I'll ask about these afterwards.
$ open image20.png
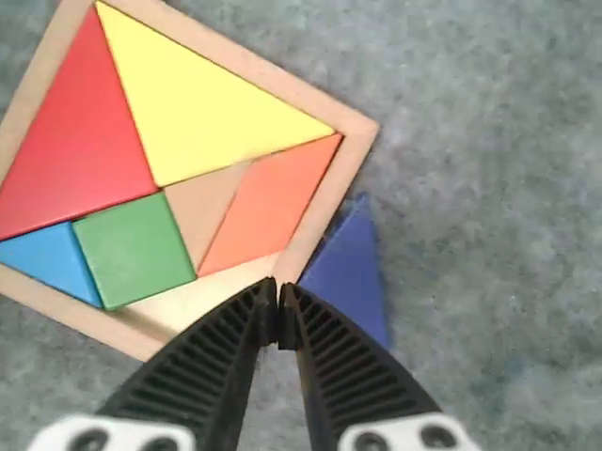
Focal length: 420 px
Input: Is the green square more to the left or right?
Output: Left.
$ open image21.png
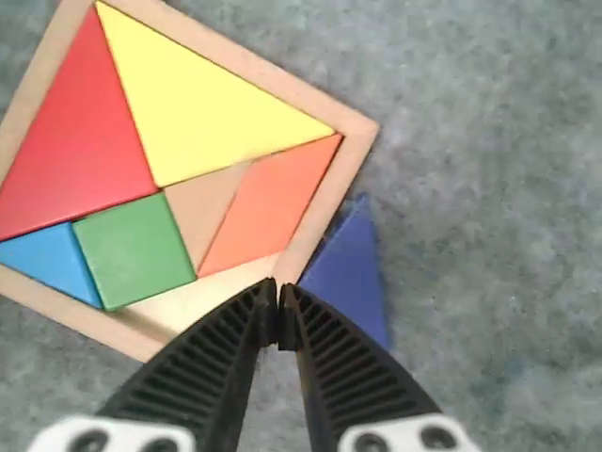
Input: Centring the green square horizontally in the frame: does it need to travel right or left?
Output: Right.
